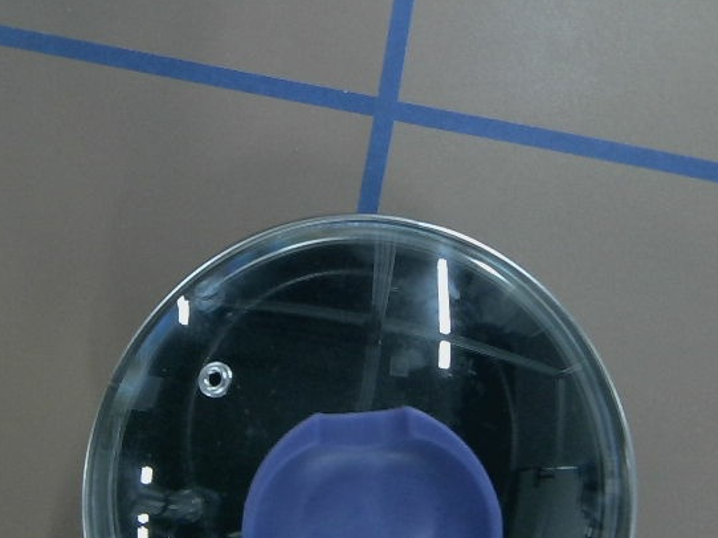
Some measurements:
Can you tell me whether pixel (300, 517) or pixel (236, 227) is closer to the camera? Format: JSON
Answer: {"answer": "pixel (300, 517)"}
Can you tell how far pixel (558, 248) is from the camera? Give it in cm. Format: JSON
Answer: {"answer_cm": 30.1}
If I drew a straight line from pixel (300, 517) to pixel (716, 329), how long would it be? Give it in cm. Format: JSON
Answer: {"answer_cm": 24.2}
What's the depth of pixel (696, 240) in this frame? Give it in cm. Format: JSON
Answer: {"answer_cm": 30.5}
